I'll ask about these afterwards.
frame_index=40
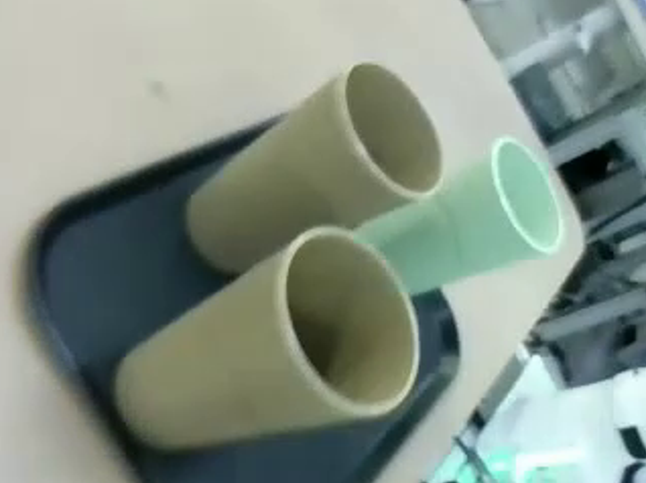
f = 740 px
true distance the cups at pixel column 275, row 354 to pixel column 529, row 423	68.8cm
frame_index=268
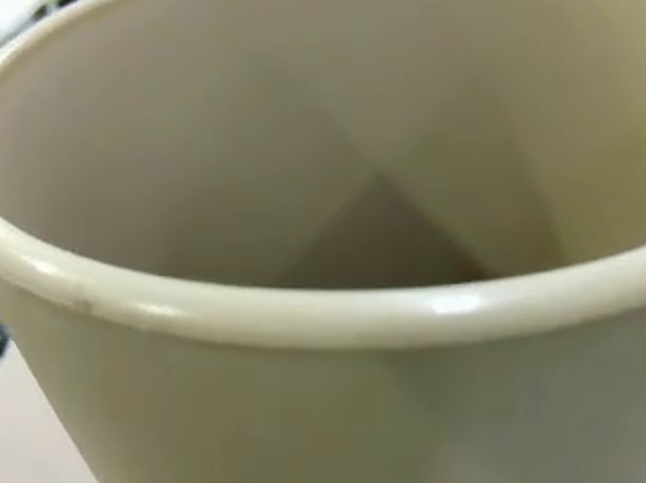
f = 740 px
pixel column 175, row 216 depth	10.3cm
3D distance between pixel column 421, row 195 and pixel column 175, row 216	3.8cm
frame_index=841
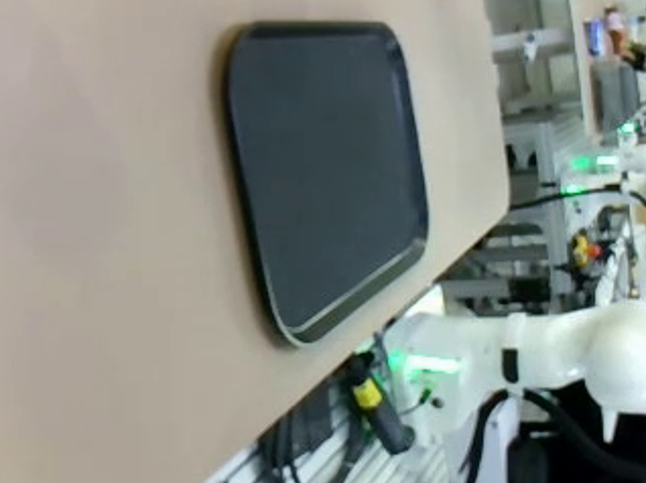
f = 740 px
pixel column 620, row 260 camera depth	264.7cm
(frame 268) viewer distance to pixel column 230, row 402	4.8cm
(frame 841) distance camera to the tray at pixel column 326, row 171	66.4cm
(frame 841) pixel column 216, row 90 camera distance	53.2cm
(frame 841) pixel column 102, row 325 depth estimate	42.5cm
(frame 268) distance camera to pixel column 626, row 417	5.2cm
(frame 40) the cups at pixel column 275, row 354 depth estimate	29.4cm
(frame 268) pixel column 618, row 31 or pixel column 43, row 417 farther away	pixel column 43, row 417
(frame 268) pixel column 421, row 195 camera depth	11.5cm
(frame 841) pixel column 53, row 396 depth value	38.6cm
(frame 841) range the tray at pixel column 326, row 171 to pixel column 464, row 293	210.7cm
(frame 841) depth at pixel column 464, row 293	269.1cm
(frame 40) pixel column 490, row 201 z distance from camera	46.7cm
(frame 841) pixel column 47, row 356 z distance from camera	38.6cm
